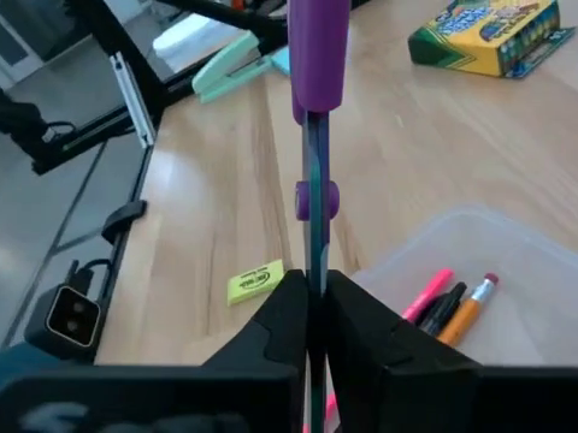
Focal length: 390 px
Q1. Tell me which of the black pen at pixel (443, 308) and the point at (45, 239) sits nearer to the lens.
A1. The black pen at pixel (443, 308), it seems.

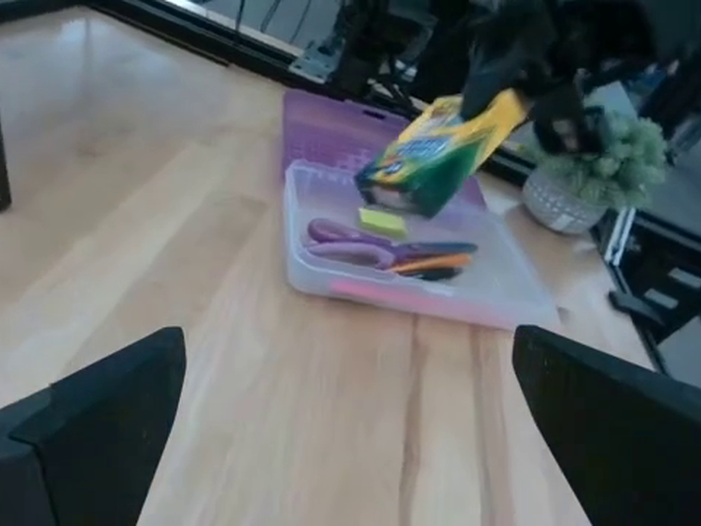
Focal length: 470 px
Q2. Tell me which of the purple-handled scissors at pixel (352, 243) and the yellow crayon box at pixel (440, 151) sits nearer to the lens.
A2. The yellow crayon box, it seems.

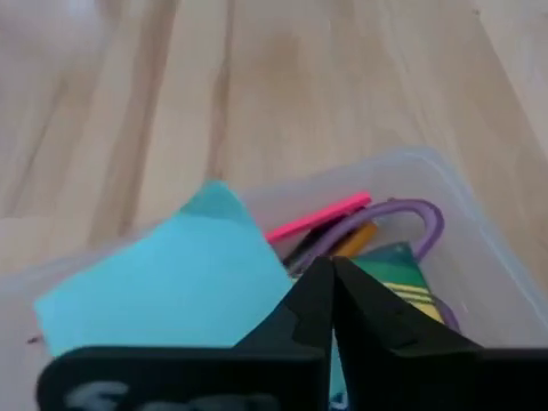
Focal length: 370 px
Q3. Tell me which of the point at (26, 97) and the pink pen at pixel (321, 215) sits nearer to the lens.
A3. The pink pen at pixel (321, 215), it seems.

